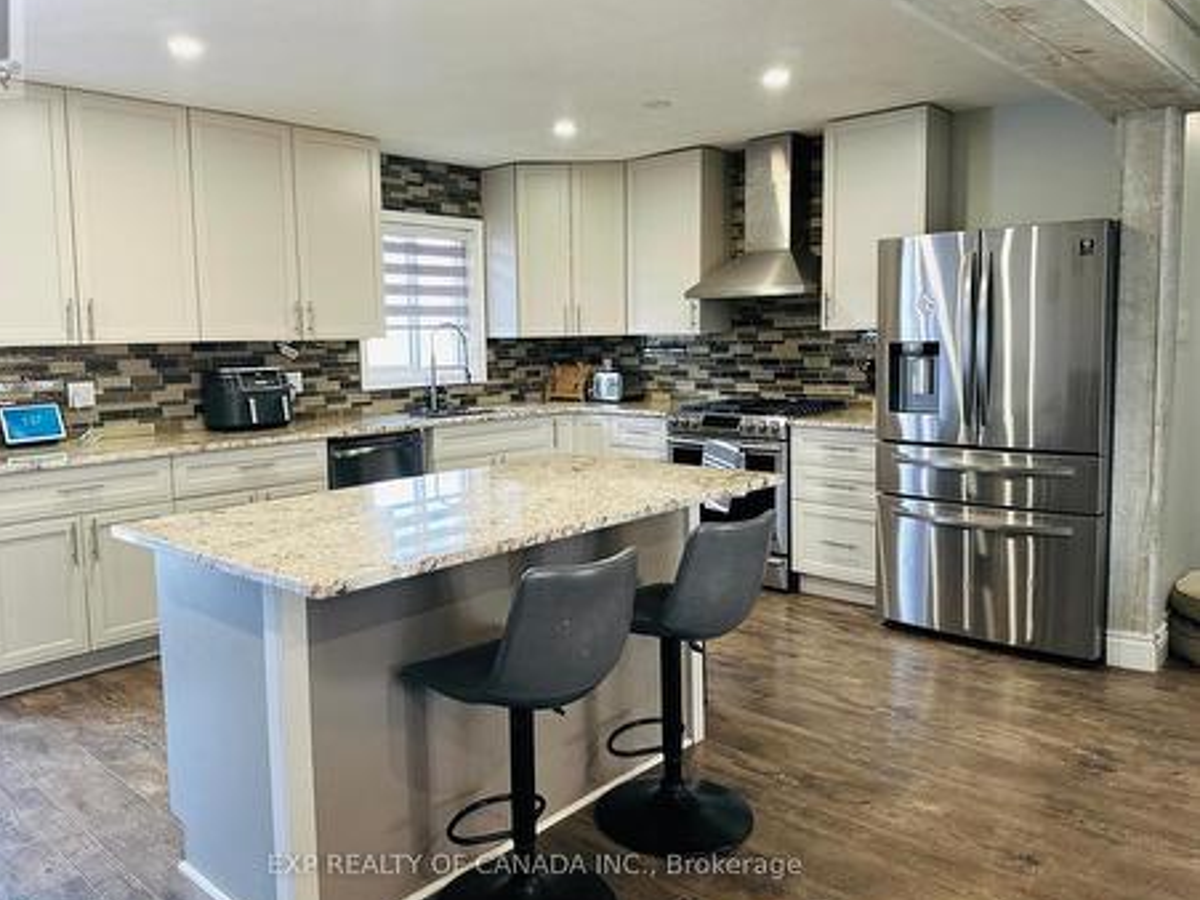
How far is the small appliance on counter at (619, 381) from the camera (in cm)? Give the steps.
Endpoints: (589, 381), (642, 381)
Physical size ≈ 34.5 cm
Size in the image = 642 - 589 = 53 px
Focal length ≈ 910 px
Depth = focal length · physical size / size in the image = 910 · 34.5 / 53 = 592.4 cm
